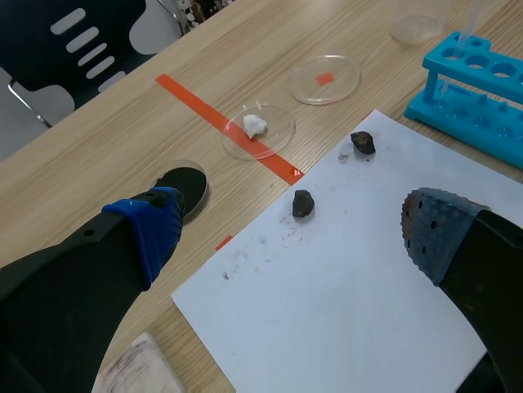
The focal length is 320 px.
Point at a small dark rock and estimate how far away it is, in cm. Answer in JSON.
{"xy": [362, 139], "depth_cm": 32.7}
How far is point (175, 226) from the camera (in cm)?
10.8
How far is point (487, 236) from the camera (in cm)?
8.0
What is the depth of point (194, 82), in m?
0.482
